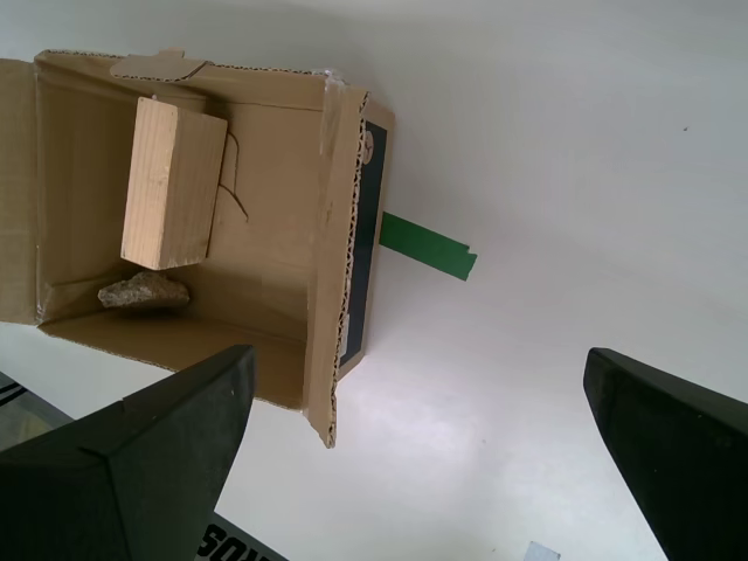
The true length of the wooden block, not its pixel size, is 11.9 cm.
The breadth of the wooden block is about 6.4 cm.
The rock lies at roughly 37.6 cm from the camera.
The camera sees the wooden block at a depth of 32.8 cm.
